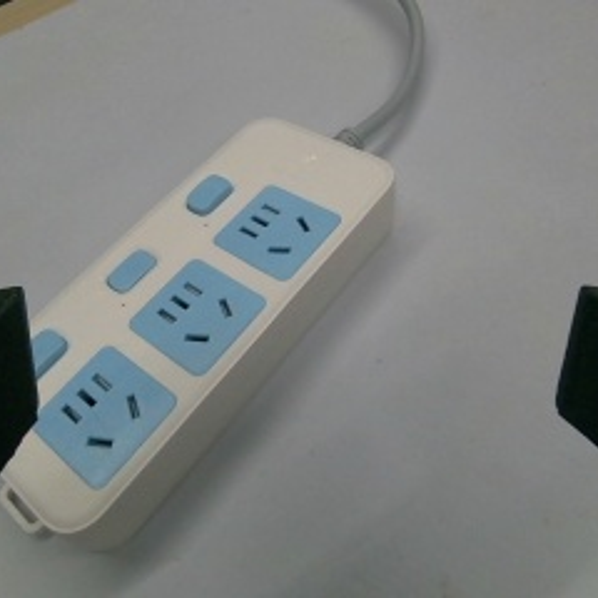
What's the biggest dimension of the power strip?
[a] 16.8 cm
[b] 9.8 cm
=> [a]
For my lab report, what is the width of the power strip?
[a] 7.2 cm
[b] 26.5 cm
[c] 13.8 cm
[d] 50.7 cm
=> [a]
Depth estimate for the power strip, please.
[a] 8.9 cm
[b] 17.3 cm
=> [b]
Let me check the distance from the blue button at column 208, row 195 to the power strip at column 170, row 330.
[a] 5.7 cm
[b] 3.7 cm
[c] 8.7 cm
=> [a]
Need depth of the blue button at column 208, row 195 from the camera.
[a] 20.1 cm
[b] 38.5 cm
=> [a]
